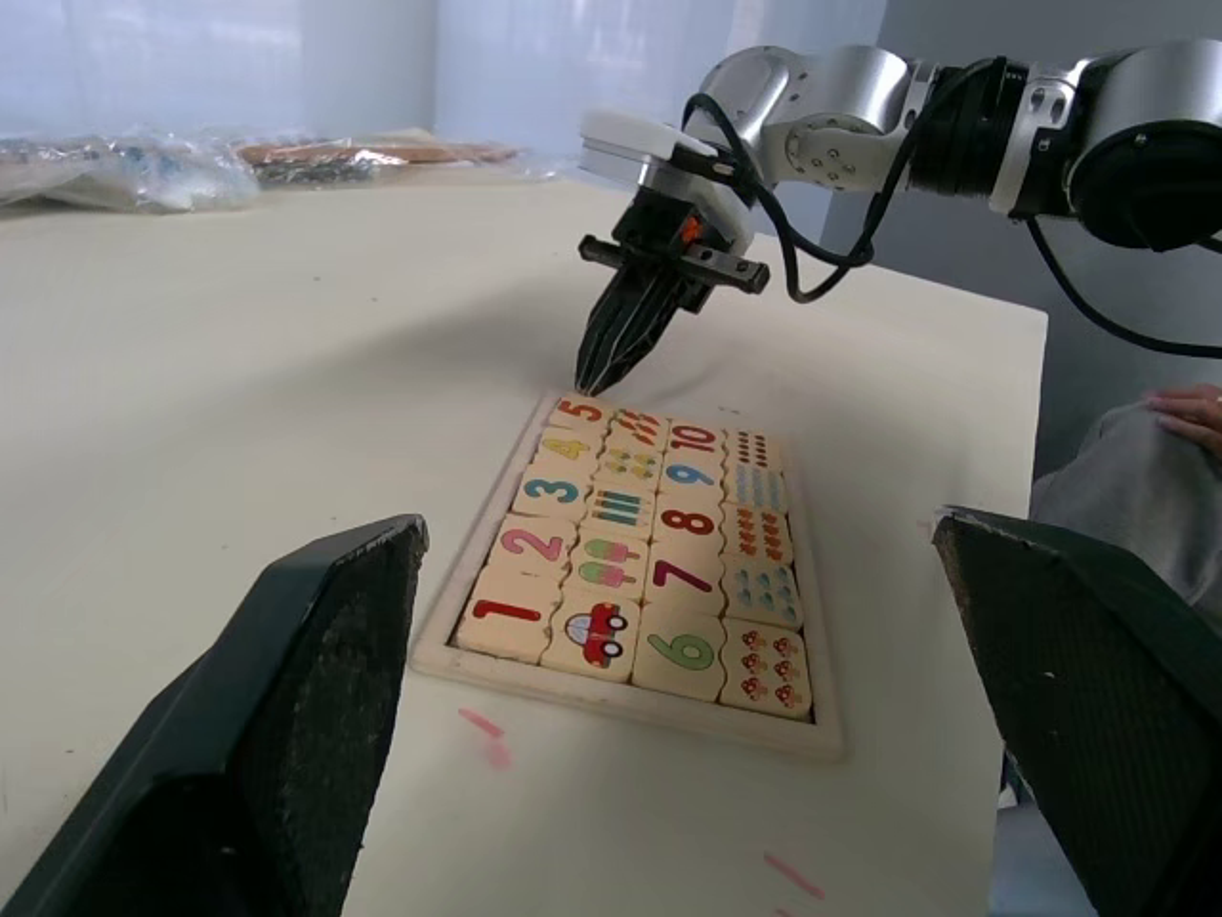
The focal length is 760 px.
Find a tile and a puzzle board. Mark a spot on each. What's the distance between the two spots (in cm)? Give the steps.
Tile: pixel (676, 644), depth ≈ 23.9 cm
Puzzle board: pixel (634, 581), depth ≈ 26.3 cm
Offset in the image plane ≈ 2.1 cm
Depth offset = 26.3 - 23.9 = 2.4 cm
Straight-line distance = sqrt(offset in the image plane^2 + depth offset^2) = sqrt(2.1^2 + 2.4^2) = 3.2 cm
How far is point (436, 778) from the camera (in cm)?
18.7
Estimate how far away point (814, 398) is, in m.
0.441
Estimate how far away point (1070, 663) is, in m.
0.074
